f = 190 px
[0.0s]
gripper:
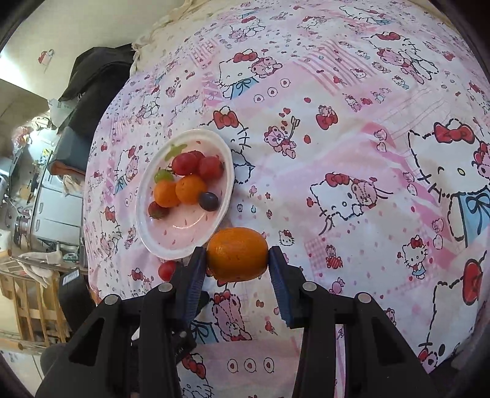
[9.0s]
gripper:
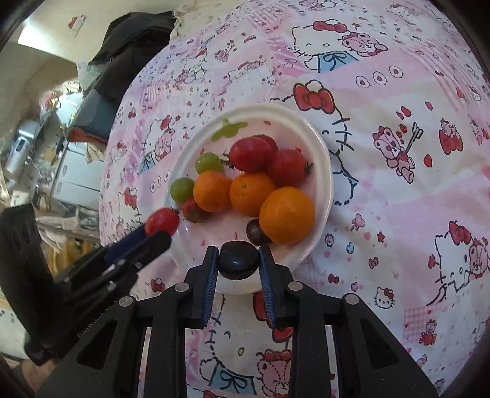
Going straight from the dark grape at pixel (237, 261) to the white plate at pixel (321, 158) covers 10cm.
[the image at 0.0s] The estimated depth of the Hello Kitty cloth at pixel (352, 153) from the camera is 16cm.
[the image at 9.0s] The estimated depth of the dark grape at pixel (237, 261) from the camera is 11cm.
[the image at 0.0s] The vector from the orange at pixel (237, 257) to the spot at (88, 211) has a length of 50cm.
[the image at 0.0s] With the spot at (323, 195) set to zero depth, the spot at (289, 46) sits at 6cm.
